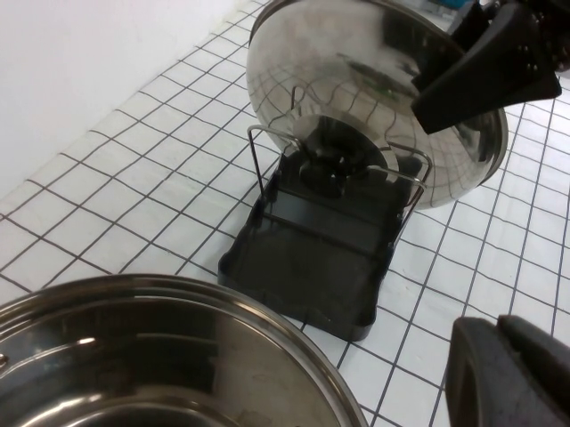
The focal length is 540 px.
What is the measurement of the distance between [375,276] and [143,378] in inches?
10.24

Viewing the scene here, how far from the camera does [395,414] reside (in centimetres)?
42.9

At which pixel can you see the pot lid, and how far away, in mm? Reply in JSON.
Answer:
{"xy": [374, 80], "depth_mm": 350}

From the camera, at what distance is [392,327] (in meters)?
0.49

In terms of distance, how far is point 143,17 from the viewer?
658 mm

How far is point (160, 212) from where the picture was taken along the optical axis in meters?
0.58

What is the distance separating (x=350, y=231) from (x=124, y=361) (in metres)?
0.30

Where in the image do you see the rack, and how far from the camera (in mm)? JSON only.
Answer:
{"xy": [313, 259], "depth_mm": 536}

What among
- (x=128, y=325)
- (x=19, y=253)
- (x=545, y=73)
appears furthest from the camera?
(x=19, y=253)

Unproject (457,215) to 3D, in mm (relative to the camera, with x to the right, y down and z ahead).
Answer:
(204, -6, 628)

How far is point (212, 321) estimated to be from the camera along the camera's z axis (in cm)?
32.7

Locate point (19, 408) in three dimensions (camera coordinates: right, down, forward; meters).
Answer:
(-0.152, 0.109, 0.314)

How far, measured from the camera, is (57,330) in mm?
313

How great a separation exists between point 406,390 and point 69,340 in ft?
0.88

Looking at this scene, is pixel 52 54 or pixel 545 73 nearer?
pixel 545 73

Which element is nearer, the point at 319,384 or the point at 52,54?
the point at 319,384

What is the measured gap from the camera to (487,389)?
82mm

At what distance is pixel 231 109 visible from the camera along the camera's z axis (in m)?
0.74

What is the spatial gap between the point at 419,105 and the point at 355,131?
98mm
